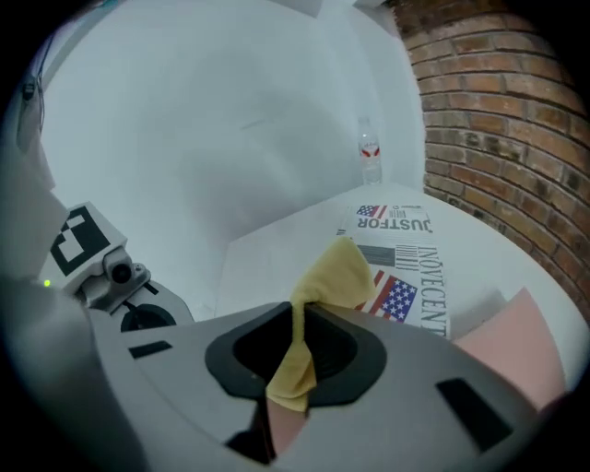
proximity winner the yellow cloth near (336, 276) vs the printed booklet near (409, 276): the yellow cloth
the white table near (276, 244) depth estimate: 34.6cm
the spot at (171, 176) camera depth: 37.6cm
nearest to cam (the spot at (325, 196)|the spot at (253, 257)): the spot at (253, 257)
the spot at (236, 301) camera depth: 24.0cm
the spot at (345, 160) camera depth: 43.2cm
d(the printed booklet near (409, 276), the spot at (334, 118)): 49.5cm
